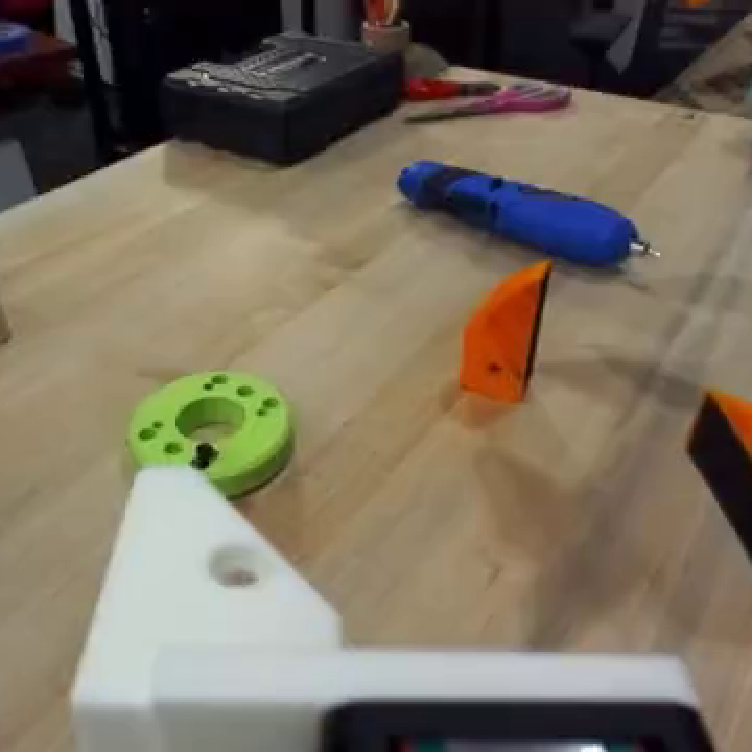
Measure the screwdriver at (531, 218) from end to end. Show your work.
True size ≈ 21.2 cm
Edges: (398, 185), (652, 248)
Size in the image = √((652 - 398)² + (248 - 185)²) = 262 px
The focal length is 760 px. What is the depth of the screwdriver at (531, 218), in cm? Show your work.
Depth = focal length · true size / size in the image = 760 · 21.2 / 262 = 61.5 cm
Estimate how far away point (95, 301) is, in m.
0.55
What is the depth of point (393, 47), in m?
0.84
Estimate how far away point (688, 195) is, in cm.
68.1
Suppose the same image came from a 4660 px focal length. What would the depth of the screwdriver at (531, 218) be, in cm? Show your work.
Depth = focal length · true size / size in the image = 4660 · 21.2 / 262 = 377.1 cm
